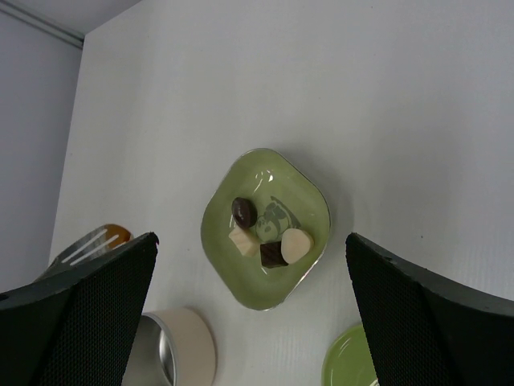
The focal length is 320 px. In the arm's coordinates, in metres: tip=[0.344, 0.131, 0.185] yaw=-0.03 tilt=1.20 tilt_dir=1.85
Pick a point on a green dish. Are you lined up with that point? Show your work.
Green dish: pixel (287, 201)
Spot straight below the gripper: (368, 252)
Error right in the image ≈ -0.081 m
Error up in the image ≈ 0.056 m
Image right, in the arm's axes = (cos(yaw), sin(yaw)) = (cos(-0.03), sin(-0.03)) = (1.000, -0.030)
Image up, in the arm's axes = (-sin(yaw), cos(yaw)) = (0.030, 1.000)
Move = error right · image right + error up · image up = -0.081 · (1.000, -0.030) + 0.056 · (0.030, 1.000) = (-0.079, 0.058) m
Target = tip + move = (0.344, 0.131) + (-0.079, 0.058) = (0.265, 0.189) m
Length of the move = √((-0.079)² + 0.058²) = 0.098 m
Lined up (within 0.02 m)? 0.098 ≥ 0.02, so no
